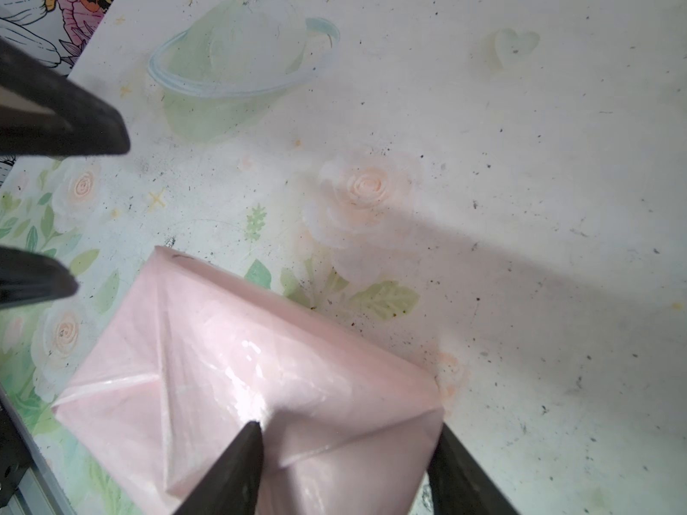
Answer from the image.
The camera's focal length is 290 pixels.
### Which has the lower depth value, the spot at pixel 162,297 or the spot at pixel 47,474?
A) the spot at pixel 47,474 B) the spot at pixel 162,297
B) the spot at pixel 162,297

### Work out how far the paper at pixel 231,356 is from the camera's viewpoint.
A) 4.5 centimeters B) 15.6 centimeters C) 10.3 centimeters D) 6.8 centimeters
C) 10.3 centimeters

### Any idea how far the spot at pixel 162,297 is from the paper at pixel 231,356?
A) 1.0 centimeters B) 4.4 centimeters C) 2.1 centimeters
B) 4.4 centimeters

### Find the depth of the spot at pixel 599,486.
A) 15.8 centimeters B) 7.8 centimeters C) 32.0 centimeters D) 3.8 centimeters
A) 15.8 centimeters

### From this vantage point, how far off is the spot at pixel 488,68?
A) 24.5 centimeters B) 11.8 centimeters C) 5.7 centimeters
A) 24.5 centimeters

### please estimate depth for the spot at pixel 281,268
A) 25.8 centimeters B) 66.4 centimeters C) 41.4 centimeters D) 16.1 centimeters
A) 25.8 centimeters

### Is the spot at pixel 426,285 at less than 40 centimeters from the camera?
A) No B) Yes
B) Yes

